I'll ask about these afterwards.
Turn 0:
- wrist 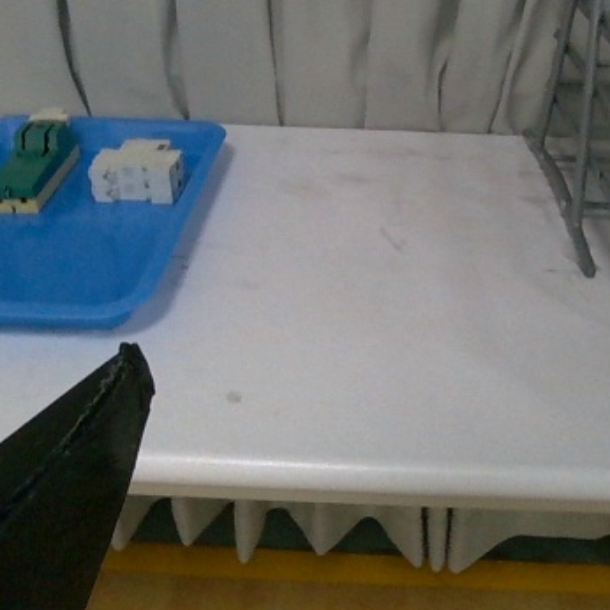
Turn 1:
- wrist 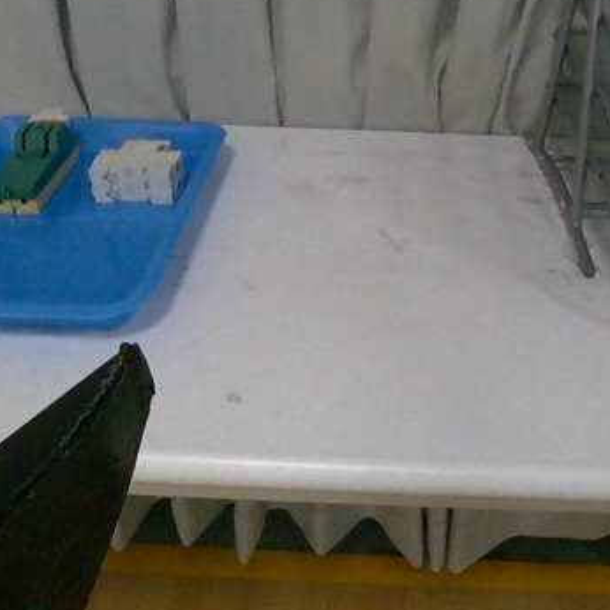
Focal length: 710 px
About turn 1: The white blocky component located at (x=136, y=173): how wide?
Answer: 8.6 centimeters
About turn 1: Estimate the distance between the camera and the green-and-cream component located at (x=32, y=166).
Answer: 66.5 centimeters
